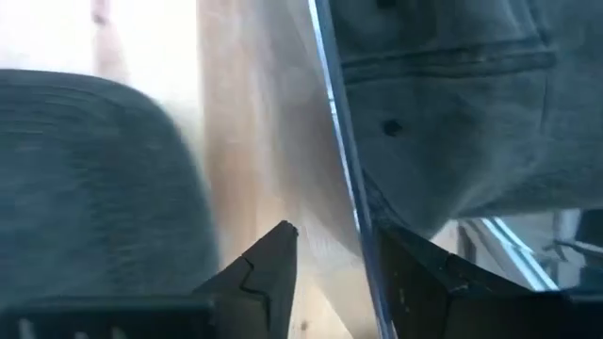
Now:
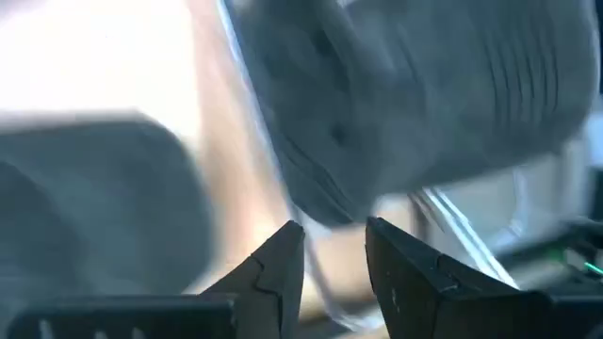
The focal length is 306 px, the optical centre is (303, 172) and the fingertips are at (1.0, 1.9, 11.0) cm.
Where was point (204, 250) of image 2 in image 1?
[203, 264]
